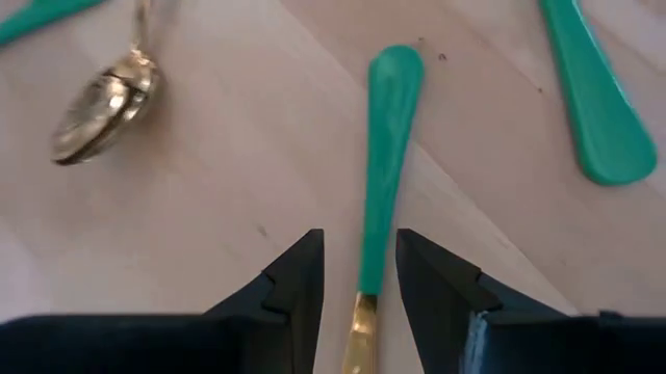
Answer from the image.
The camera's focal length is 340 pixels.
> From the camera's view, which side of the green handle at (616, 150) should I push, right or left, to slide it away from the spoon at (114, 100)?
1. right
2. left
2.
> Does the left side of the frame lie nearer to the green handle at (616, 150) than the right side does?
1. yes
2. no
2.
